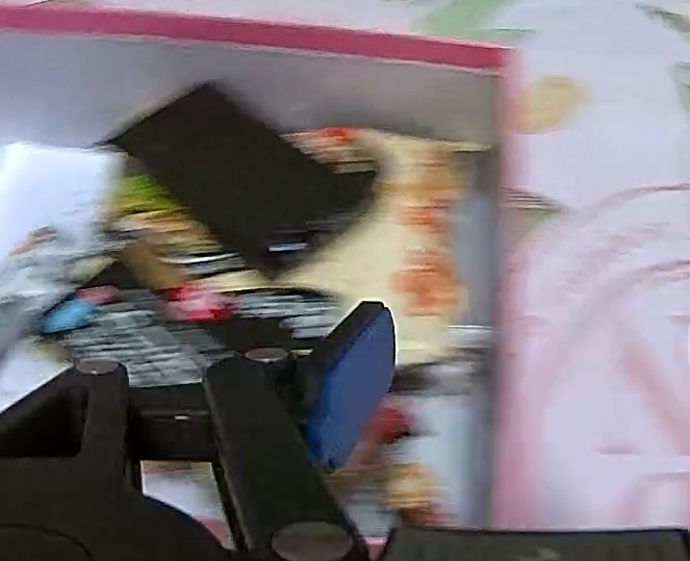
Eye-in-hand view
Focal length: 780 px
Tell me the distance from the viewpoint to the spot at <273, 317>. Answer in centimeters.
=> Maybe 26.1cm.
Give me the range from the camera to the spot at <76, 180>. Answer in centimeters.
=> About 40.7cm from the camera.
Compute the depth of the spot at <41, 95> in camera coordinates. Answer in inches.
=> About 14.7in.
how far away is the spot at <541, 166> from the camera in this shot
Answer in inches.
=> That's 15.9in.
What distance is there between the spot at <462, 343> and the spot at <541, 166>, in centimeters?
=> Somewhere around 17.1cm.
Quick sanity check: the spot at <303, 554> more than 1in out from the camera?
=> yes
